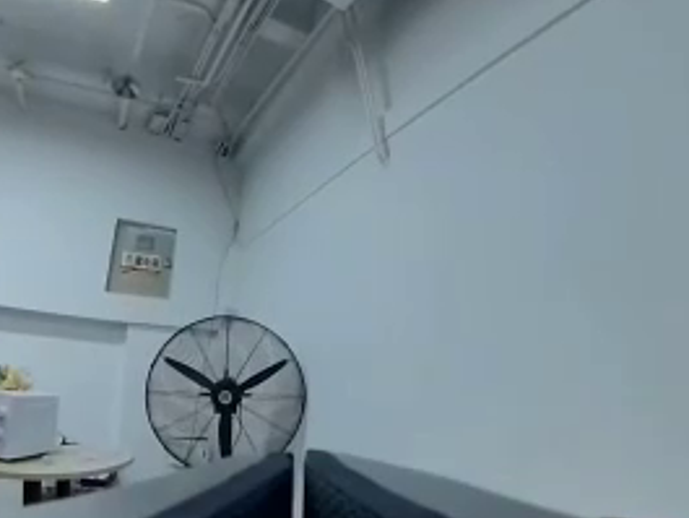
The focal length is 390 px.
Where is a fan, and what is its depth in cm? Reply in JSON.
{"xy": [222, 386], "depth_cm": 179.2}
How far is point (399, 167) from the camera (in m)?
1.498
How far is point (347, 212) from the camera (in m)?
1.754
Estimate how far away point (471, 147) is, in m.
1.192
